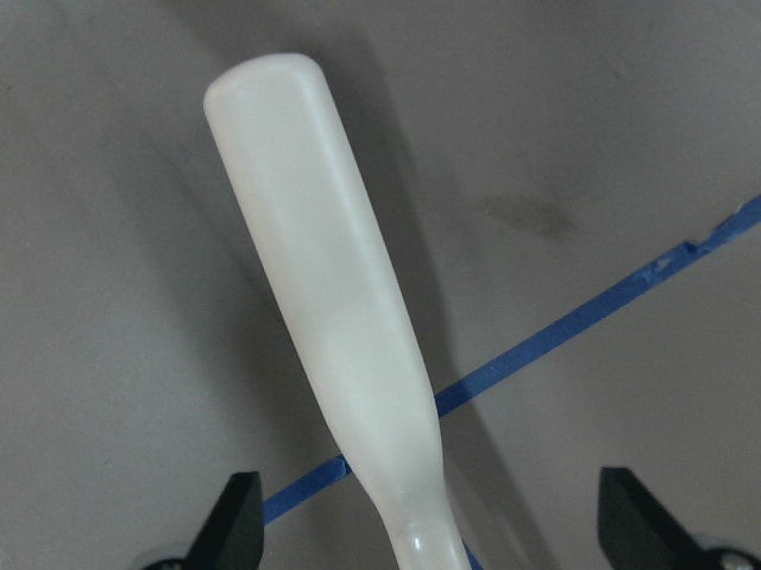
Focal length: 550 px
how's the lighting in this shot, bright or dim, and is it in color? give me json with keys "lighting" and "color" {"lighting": "dim", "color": true}
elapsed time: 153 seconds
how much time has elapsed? 153 seconds have elapsed.
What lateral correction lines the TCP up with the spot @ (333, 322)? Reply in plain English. The side-to-side move that centers the gripper on the spot @ (333, 322) is 28 mm to the left.
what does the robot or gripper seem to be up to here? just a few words reaching toward an object
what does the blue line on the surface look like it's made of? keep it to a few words looks like blue tape
